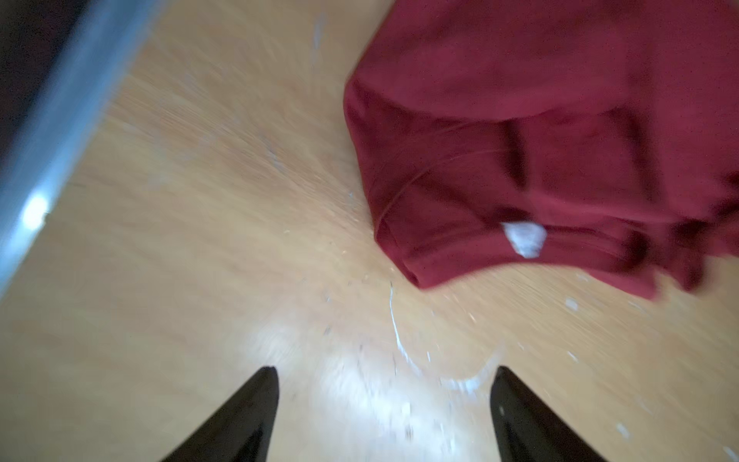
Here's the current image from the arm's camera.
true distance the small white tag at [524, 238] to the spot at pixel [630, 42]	11.9 cm
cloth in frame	true
